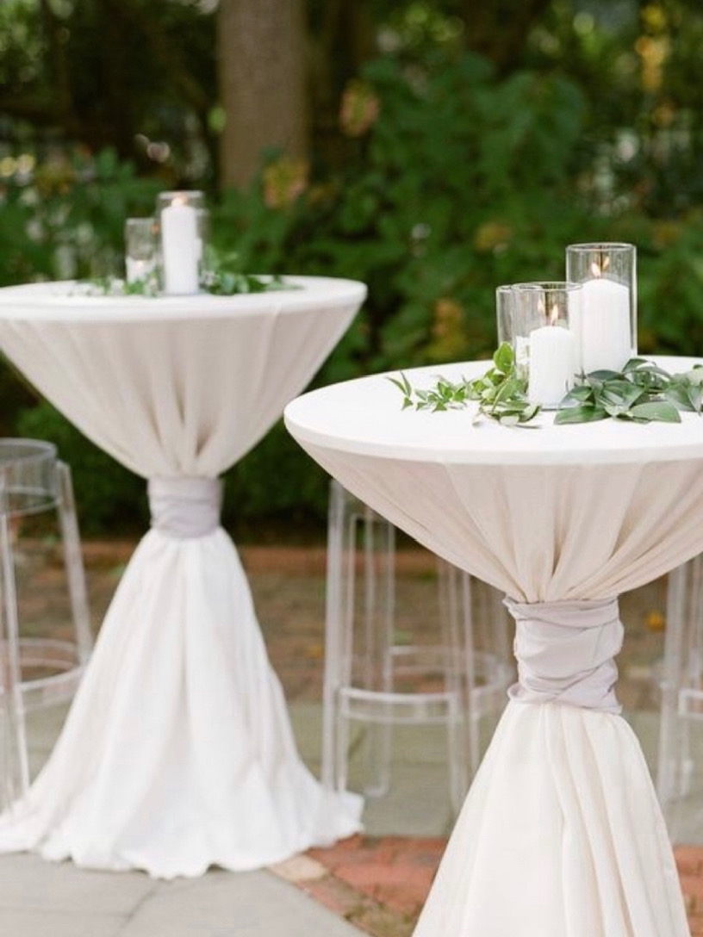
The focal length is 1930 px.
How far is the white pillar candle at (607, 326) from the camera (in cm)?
317.6
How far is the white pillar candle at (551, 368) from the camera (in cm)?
309.2
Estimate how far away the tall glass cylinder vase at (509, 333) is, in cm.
315.6
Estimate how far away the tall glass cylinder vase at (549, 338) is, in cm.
310.0
